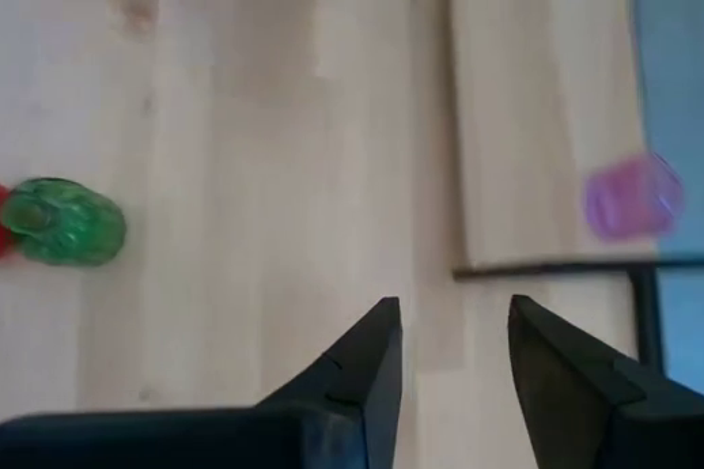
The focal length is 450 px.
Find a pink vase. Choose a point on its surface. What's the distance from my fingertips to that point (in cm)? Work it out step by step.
Where the fingertips would meet: pixel (453, 322), depth ≈ 10.9 cm
Pink vase: pixel (635, 201), depth ≈ 38.5 cm
Forward = object depth − fingertip depth = 38.5 − 10.9 = 27.6 cm
Right of the fingertips ≈ 18.5 cm
Down from the fingertips ≈ -5.7 cm
Straight-line distance = √(forward² + right² + down²) = √(27.6² + 18.5² + (-5.7)²) = 33.7 cm
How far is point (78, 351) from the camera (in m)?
0.353
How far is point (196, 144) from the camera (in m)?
0.391
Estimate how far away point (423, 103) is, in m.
0.441
